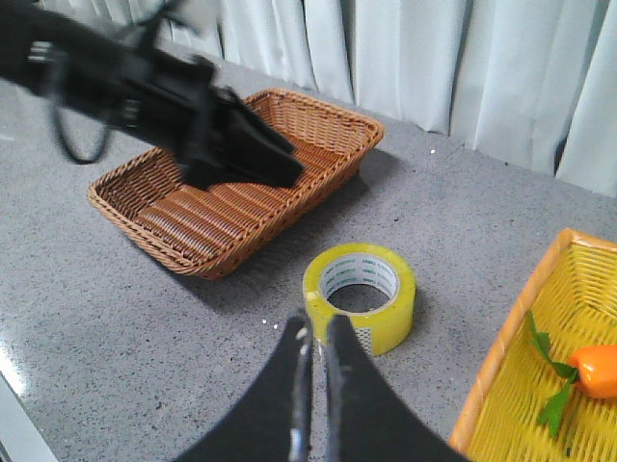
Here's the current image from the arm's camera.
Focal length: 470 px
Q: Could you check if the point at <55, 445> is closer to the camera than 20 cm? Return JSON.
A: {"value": false}
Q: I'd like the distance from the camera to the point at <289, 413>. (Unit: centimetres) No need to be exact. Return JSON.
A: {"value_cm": 8}
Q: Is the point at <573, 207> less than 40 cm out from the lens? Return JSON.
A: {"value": false}
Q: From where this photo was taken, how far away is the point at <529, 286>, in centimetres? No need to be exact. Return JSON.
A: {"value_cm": 41}
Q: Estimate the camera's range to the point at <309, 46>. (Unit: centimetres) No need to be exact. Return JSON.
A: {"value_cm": 79}
